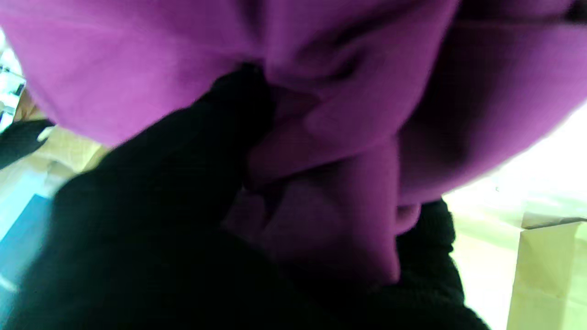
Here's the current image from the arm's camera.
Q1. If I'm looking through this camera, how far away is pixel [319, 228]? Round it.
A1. about 7 cm

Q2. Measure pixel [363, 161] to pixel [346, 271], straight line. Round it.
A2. about 3 cm

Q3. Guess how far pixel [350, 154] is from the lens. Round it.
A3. about 8 cm

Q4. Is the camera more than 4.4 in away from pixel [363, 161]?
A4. no

